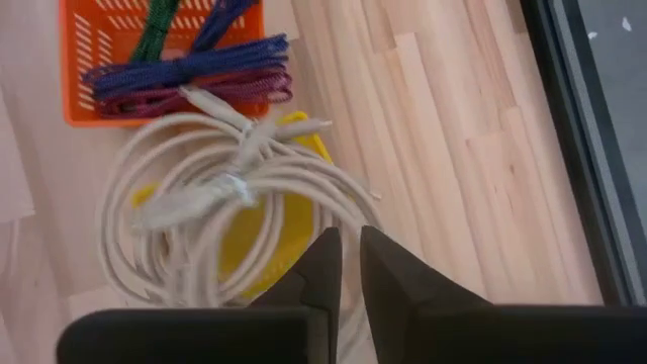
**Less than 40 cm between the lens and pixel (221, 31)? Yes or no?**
Yes.

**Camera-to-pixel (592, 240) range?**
~36.4 cm.

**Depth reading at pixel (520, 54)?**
~36.3 cm.

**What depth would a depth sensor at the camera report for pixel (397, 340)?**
~7.2 cm.

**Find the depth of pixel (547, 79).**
~36.0 cm.

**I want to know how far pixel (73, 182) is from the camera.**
~29.5 cm.

